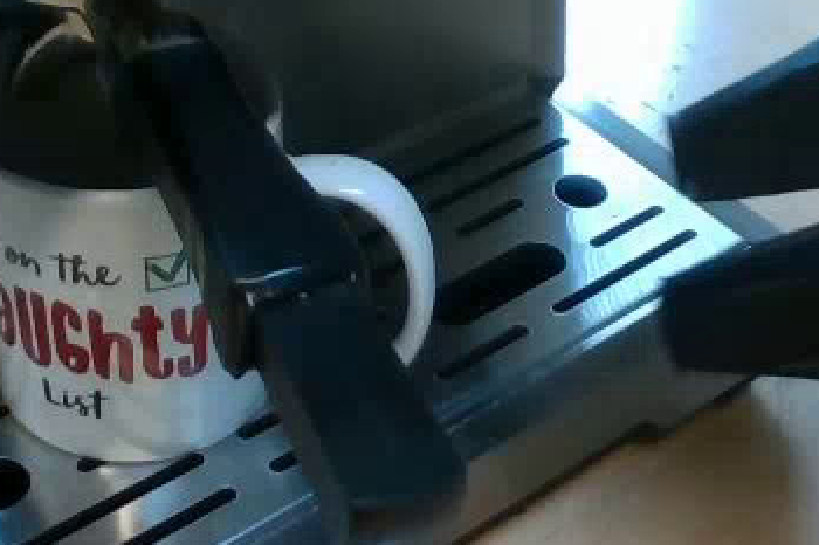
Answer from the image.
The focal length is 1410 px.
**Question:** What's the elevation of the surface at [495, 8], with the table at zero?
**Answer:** Approximately 9.6 centimeters

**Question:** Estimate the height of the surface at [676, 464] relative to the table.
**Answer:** Approximately 0.0 centimeters

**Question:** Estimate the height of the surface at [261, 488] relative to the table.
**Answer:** Approximately 5.6 centimeters

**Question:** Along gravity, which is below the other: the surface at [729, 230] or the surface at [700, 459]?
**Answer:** The surface at [700, 459]

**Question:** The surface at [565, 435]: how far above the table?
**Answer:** Approximately 3.6 centimeters

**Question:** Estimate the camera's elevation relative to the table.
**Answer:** Approximately 35.6 centimeters

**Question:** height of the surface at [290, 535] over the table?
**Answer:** Approximately 5.4 centimeters

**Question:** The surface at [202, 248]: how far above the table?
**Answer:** Approximately 19.2 centimeters

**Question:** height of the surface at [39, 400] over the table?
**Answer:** Approximately 7.5 centimeters

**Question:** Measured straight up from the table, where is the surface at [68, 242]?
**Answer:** Approximately 13.5 centimeters

